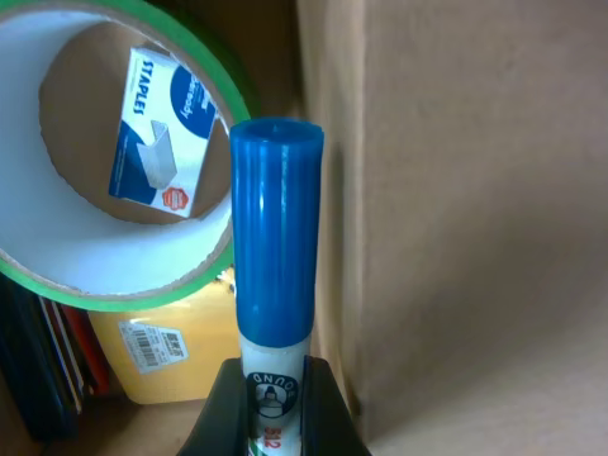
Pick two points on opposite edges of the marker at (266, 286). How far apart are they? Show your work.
Actual size ≈ 1.4 cm
Edge pixels: (237, 286), (313, 286)
Size in the image = 313 − 237 = 76 px
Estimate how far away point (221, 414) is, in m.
0.066
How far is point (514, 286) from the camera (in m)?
0.069
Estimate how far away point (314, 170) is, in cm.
6.6
